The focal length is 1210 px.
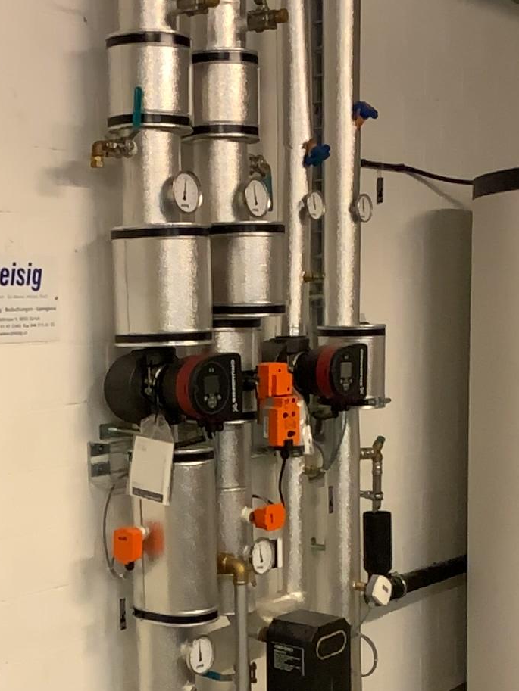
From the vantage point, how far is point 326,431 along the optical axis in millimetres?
3369

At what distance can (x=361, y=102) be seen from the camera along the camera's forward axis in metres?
3.94

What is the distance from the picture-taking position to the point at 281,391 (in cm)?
307

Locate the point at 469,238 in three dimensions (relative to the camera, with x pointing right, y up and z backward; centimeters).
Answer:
(67, 34, -397)

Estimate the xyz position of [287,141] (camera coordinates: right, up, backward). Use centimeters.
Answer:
(7, 54, -332)

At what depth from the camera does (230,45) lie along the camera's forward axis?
10.1ft

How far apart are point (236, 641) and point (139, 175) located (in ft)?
3.81

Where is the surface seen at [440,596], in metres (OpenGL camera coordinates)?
(0.65, -0.89, -4.30)

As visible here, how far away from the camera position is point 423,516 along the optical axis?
13.6ft

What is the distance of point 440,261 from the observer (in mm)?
4178

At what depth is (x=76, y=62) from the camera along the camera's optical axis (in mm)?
2956

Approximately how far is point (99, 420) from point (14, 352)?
0.30m

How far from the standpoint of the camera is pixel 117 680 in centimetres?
309

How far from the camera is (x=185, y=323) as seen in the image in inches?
120
